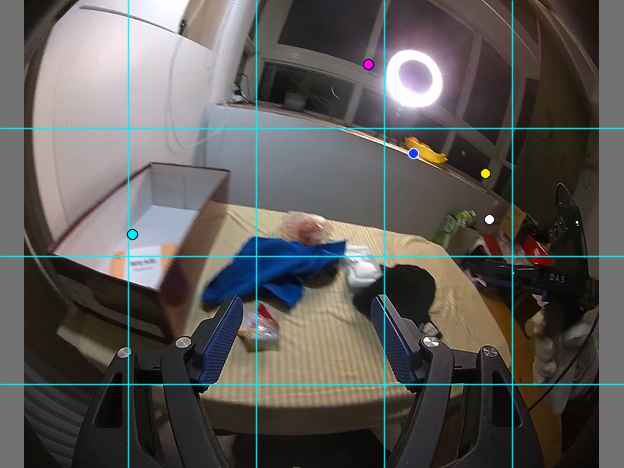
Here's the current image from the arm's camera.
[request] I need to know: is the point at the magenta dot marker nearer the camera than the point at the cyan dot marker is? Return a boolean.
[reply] false
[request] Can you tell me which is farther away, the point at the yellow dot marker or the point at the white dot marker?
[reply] the point at the yellow dot marker
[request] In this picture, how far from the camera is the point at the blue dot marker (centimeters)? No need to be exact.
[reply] approx. 82cm
